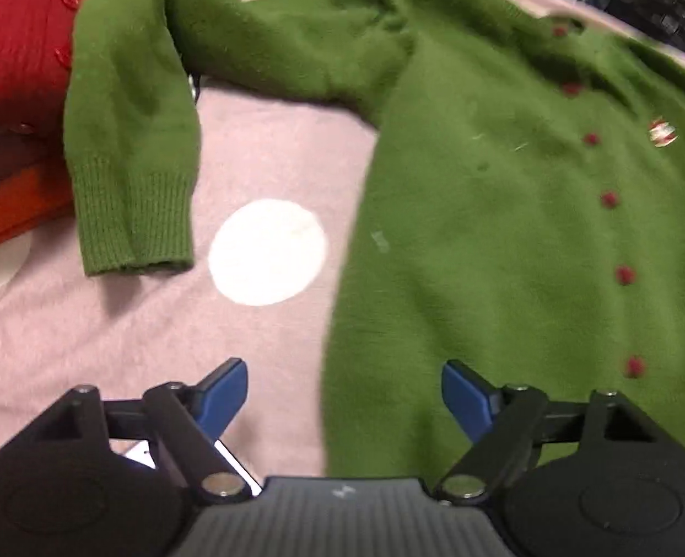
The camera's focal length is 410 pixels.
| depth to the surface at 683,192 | 27.8 centimeters |
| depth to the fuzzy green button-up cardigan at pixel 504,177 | 25.5 centimeters |
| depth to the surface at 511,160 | 26.3 centimeters |
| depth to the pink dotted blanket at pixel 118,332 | 19.8 centimeters |
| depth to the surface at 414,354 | 20.3 centimeters |
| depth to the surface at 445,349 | 20.5 centimeters |
